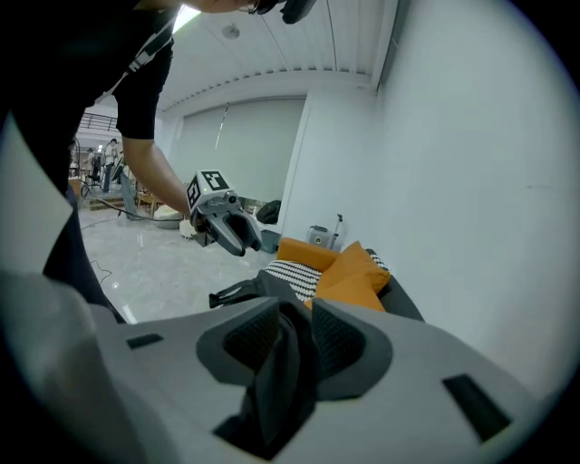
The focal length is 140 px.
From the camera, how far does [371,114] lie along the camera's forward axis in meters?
1.28

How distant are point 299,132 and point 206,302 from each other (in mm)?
2093

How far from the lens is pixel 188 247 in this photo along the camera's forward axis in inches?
56.27

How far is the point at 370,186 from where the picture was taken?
50.28 inches

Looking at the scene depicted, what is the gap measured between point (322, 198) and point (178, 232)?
2.12m

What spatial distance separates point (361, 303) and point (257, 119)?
2679 millimetres

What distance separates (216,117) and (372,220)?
3.30 m

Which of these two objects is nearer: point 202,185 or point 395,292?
point 202,185

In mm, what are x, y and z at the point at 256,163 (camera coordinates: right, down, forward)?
(-587, -1081, 2011)

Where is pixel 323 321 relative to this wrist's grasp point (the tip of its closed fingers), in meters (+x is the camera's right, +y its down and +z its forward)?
(0.028, 0.012, -0.018)

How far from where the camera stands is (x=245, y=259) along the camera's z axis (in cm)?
154.7

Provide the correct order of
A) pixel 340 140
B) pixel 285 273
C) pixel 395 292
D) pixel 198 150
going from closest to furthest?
pixel 395 292 < pixel 285 273 < pixel 340 140 < pixel 198 150

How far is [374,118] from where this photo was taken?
4.152 ft

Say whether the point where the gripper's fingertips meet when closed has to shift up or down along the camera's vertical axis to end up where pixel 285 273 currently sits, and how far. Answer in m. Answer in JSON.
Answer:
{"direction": "down", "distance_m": 0.212}

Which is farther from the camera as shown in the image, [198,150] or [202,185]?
[198,150]

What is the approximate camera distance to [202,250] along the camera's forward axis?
1470 mm

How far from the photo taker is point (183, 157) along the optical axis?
2.46m

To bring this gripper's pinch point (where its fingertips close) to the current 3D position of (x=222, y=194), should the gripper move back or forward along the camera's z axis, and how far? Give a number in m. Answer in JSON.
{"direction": "forward", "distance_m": 0.151}

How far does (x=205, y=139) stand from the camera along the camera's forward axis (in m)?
2.22

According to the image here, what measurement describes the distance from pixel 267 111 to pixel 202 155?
1.58 m

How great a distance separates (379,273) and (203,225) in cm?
51.5

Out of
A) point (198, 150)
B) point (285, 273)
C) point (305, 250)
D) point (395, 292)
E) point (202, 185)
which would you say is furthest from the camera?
point (198, 150)

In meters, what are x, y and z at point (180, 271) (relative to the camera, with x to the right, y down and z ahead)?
(-1.046, 0.370, 1.032)

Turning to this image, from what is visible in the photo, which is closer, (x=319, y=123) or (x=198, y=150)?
(x=319, y=123)

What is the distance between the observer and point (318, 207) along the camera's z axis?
167.8 centimetres

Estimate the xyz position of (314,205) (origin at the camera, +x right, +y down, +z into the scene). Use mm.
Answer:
(264, -330, 1690)

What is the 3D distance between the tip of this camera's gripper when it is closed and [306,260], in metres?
0.90
